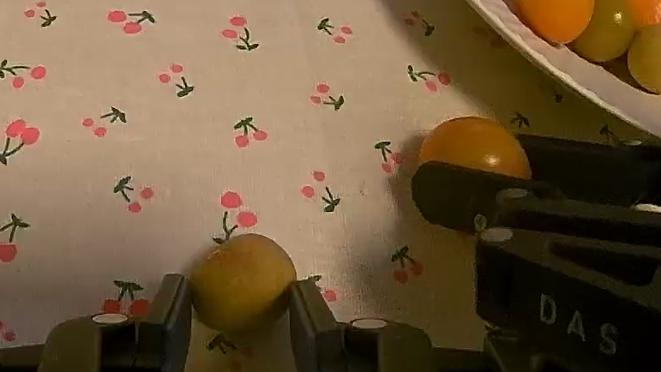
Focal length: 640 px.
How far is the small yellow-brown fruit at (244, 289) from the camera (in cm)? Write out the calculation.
Real size ≈ 2.4 cm
Endpoints: (221, 242), (263, 327)
Apparent size = √((263 − 221)² + (327 − 242)²) = 95 px
Distance = focal length × real size / apparent size = 640 × 2.4 / 95 = 16.2 cm
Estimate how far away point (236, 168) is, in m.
0.202
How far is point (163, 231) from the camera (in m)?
0.187
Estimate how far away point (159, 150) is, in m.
0.203
